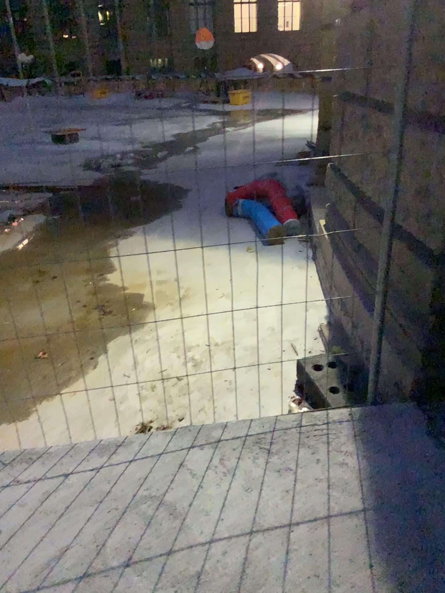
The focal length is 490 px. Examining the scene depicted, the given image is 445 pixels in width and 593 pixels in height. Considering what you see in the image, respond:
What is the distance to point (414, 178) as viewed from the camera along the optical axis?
217 centimetres

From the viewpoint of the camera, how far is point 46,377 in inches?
119

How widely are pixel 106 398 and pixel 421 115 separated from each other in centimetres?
203

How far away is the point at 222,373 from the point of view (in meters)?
2.79

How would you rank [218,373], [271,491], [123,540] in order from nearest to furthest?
[123,540], [271,491], [218,373]

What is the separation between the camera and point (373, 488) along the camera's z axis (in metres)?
1.74

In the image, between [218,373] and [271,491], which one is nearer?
[271,491]

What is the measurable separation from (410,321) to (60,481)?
1638 millimetres

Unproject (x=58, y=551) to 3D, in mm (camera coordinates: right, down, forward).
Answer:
(-533, 853, 1606)

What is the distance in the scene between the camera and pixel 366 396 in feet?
8.24

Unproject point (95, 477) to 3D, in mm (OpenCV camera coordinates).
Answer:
(-484, 717, 1885)

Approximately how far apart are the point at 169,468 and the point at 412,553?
2.91ft

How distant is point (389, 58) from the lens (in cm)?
232

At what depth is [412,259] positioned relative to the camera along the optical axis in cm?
224

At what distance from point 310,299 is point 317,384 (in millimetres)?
1455

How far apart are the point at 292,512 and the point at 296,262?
295 centimetres

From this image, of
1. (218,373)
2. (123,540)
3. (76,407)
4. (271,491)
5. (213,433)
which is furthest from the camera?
(218,373)

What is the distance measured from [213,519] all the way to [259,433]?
453 mm

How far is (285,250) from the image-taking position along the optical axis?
464 centimetres

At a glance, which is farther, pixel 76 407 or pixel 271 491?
pixel 76 407

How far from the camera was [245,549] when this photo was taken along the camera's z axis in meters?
1.57

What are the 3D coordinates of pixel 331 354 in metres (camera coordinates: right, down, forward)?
(0.59, 0.35, 2.66)
